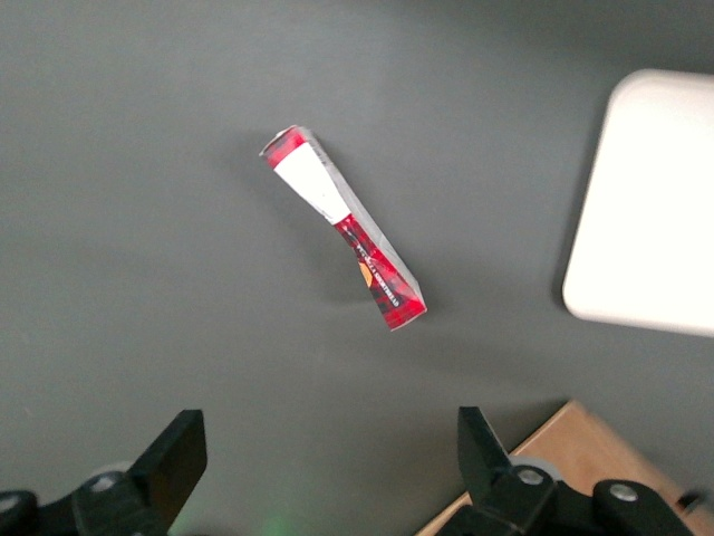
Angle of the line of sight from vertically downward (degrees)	16°
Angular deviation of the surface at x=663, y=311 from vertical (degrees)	89°
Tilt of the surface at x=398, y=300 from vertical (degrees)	86°
